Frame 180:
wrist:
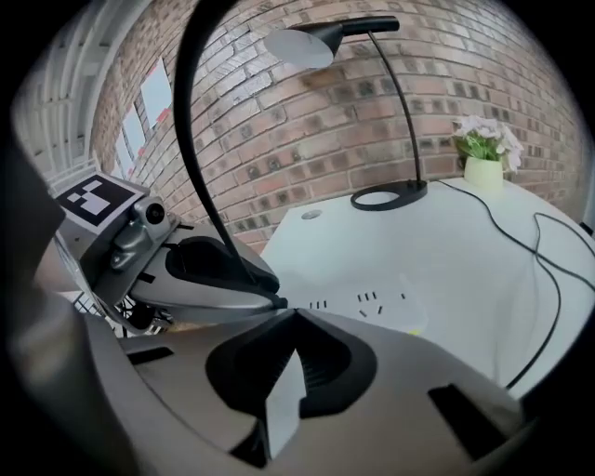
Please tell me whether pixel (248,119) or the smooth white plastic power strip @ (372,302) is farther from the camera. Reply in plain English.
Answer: Pixel (248,119) is further.
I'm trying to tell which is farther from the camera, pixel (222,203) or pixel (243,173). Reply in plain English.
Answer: Pixel (222,203), by depth.
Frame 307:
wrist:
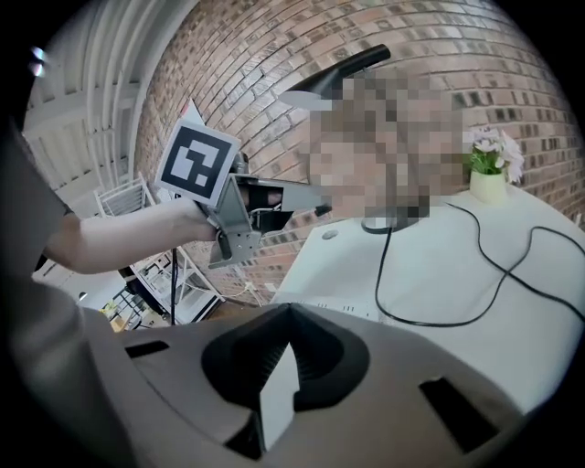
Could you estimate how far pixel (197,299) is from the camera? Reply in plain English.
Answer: I'd estimate 1.734 meters.
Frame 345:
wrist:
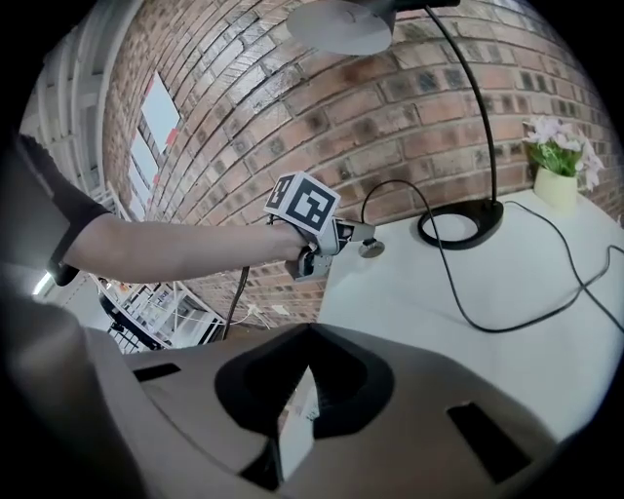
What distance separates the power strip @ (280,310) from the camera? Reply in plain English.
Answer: Approximately 0.836 meters.
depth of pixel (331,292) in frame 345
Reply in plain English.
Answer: I'd say 0.266 meters.
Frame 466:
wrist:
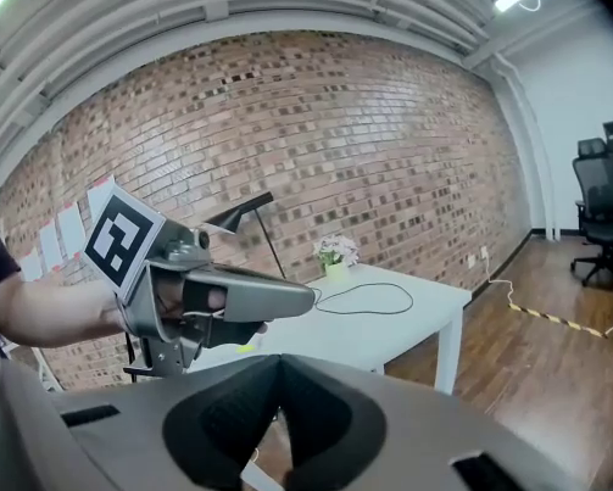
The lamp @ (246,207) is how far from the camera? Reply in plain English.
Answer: 0.734 meters.
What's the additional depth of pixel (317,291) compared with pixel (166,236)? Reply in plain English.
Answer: Just about 0.654 meters.
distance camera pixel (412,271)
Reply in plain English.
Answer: The depth is 1.087 meters.
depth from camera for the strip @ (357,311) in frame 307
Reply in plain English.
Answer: Its depth is about 0.184 meters.
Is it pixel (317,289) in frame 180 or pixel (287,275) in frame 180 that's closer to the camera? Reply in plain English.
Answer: pixel (317,289) in frame 180
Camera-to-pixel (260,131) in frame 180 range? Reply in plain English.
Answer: Around 0.352 meters.
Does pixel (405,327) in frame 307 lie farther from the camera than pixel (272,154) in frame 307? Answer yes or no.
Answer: No
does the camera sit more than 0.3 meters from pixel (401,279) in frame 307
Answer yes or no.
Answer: No
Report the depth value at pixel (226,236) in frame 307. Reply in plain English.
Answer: Around 0.145 meters.
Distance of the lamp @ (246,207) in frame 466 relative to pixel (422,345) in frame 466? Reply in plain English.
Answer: It's about 0.766 meters.
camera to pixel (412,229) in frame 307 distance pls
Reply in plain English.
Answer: Pixel (412,229) in frame 307 sits about 0.276 meters away.
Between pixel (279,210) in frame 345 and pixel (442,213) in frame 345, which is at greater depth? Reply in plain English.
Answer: Farther: pixel (442,213) in frame 345
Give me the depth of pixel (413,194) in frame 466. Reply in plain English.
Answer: The camera is 1.075 meters from pixel (413,194) in frame 466.
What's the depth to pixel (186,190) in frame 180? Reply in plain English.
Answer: Pixel (186,190) in frame 180 sits about 0.518 meters away.
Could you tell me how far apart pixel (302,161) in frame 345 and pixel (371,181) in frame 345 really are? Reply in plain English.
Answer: My estimate is 0.168 meters.
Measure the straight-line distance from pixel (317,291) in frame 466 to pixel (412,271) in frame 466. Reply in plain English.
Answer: ~0.702 meters
